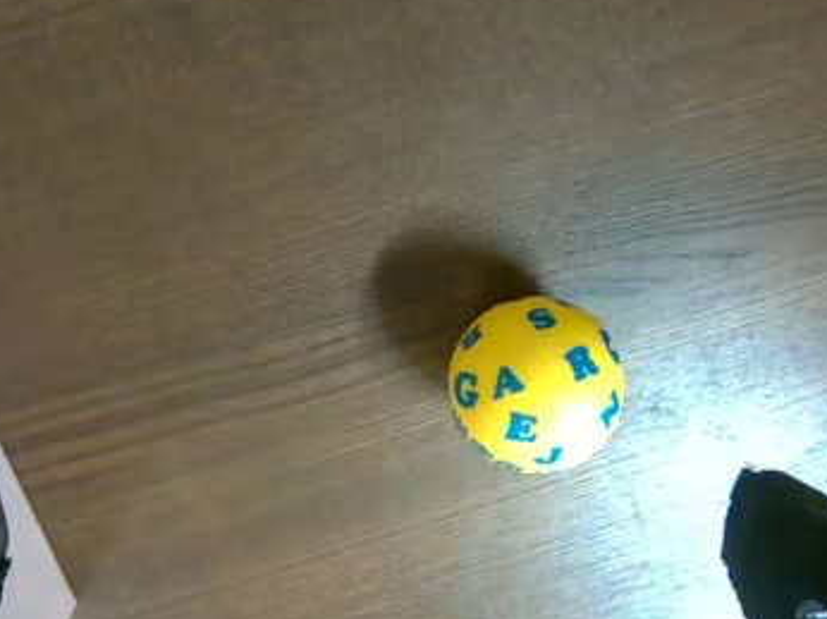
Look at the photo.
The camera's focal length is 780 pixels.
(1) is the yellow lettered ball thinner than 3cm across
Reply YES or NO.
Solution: NO
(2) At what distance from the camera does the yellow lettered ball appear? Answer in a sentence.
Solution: The scene depth at the yellow lettered ball is 26.6cm.
